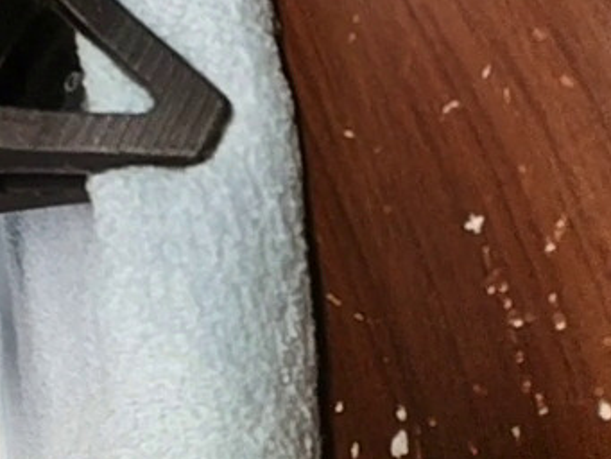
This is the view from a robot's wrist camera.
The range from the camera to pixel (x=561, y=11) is 0.10 m.
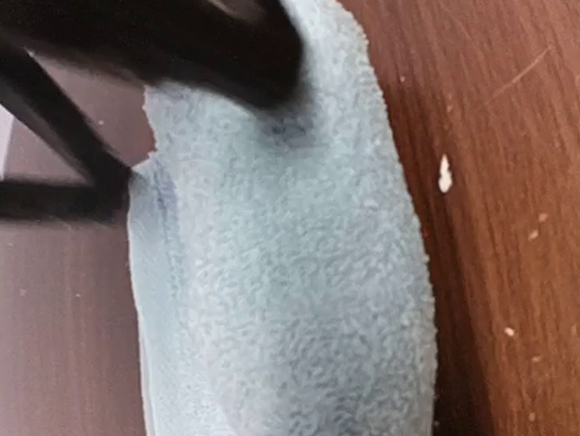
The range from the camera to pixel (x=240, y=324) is 0.08 m.
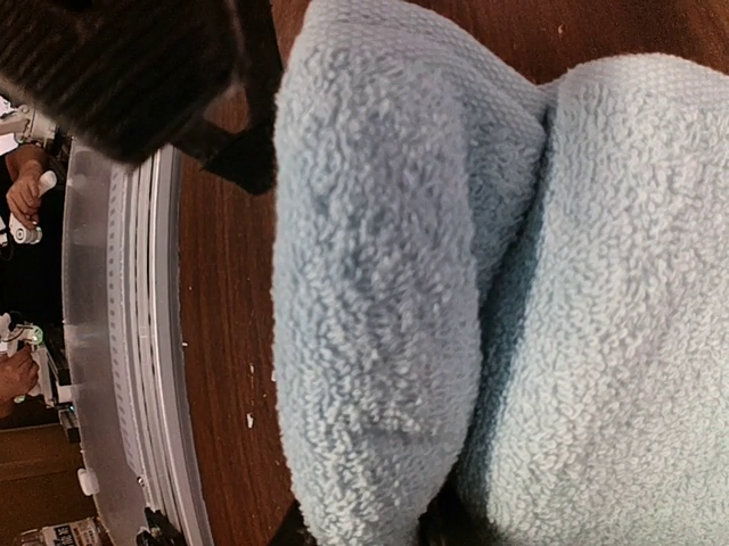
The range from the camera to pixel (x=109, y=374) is 0.31 m.
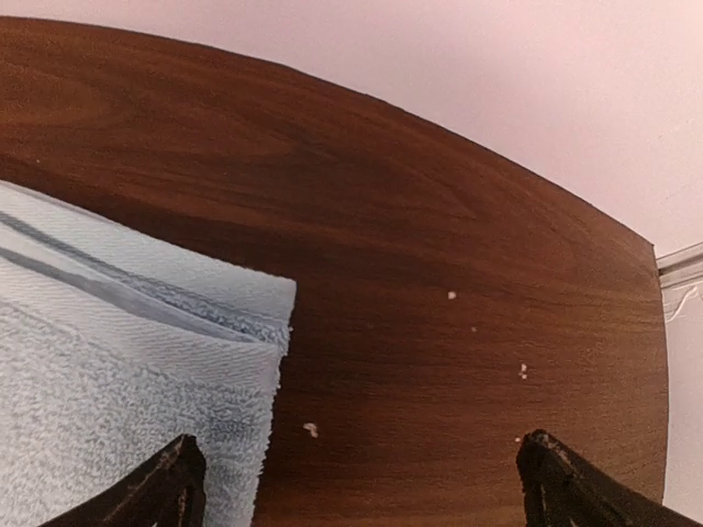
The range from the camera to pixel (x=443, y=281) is 0.17 m.
